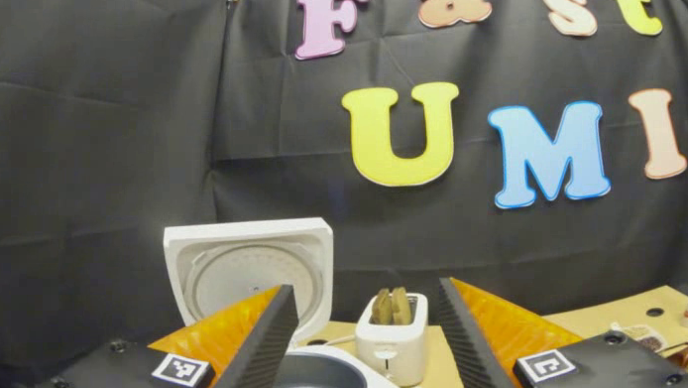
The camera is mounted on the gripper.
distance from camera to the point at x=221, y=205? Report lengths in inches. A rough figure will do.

43 in

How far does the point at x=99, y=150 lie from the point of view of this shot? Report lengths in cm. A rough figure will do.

67 cm

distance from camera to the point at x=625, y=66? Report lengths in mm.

563 mm

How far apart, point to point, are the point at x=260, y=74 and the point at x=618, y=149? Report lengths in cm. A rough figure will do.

121 cm

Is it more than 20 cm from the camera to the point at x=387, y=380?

Yes

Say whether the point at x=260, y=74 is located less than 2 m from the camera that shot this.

Yes

